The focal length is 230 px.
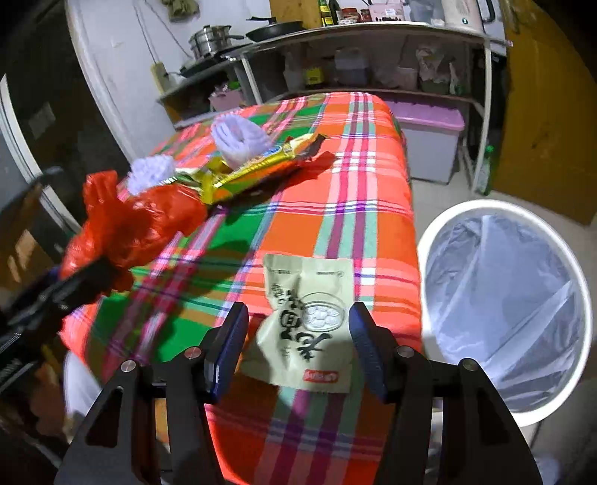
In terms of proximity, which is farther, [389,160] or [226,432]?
[389,160]

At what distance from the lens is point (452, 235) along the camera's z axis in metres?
0.220

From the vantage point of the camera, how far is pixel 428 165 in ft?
2.764

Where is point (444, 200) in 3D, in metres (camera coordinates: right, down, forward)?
(0.636, -0.217, 0.827)

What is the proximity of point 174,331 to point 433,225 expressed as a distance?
245 mm

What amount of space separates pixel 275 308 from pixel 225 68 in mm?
1248

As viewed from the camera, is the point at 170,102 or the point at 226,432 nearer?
the point at 226,432

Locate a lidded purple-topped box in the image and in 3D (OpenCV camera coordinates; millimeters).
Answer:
(428, 137), at (533, -457, 735)

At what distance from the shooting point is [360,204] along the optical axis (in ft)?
0.576

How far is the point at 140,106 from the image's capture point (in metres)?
0.960

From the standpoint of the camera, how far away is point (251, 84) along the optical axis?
848 mm

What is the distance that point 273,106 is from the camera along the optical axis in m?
0.435

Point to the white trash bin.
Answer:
[503, 298]

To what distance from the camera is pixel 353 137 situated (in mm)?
255

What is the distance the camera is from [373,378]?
7.2 centimetres

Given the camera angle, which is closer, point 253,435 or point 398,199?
point 253,435

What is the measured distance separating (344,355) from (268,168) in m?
0.155

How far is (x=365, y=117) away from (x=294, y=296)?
29.7 cm

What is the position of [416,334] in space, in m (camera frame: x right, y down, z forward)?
(0.068, 0.048, 0.111)

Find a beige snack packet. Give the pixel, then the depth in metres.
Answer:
[309, 317], 0.124 metres
